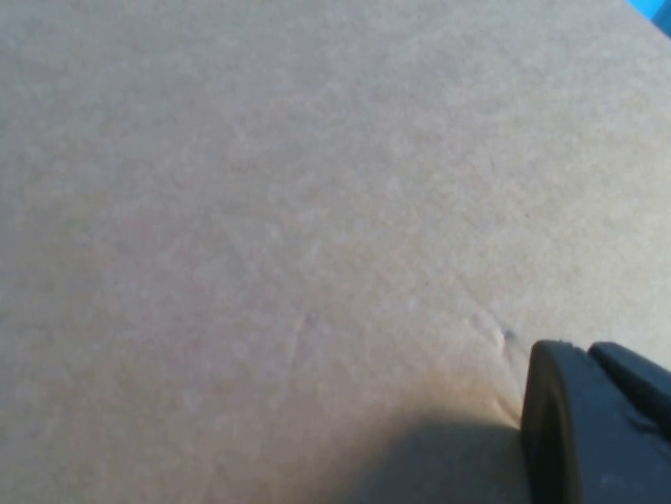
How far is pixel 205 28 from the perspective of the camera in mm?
145

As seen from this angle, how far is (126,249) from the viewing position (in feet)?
0.356

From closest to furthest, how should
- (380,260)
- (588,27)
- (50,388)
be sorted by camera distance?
1. (50,388)
2. (380,260)
3. (588,27)

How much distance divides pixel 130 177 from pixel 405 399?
0.204ft

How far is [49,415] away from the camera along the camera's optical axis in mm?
91

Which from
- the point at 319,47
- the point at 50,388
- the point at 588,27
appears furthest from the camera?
the point at 588,27

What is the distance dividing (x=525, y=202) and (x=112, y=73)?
8.9 centimetres

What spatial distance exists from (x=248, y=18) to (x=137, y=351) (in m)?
0.087

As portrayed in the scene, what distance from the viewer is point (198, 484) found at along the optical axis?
9.0 centimetres

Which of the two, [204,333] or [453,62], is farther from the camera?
[453,62]

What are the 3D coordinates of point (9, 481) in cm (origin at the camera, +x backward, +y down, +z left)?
(-8.5, 3.0, 4.3)

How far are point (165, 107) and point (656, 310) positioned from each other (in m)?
0.106

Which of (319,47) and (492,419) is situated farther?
(319,47)

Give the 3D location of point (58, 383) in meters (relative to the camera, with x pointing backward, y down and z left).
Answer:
(-0.094, 0.019, 0.040)

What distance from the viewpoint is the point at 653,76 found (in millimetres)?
179

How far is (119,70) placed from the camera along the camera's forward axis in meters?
0.131

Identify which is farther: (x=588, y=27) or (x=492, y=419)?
(x=588, y=27)

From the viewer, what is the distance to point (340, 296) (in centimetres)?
11.3

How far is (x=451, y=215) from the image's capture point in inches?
5.13

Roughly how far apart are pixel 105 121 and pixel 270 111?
3.2cm

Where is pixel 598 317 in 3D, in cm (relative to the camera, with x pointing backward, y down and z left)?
(-12.5, 1.3, -5.1)

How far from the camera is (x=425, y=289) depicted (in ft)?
0.388

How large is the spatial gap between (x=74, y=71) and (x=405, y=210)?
70 millimetres
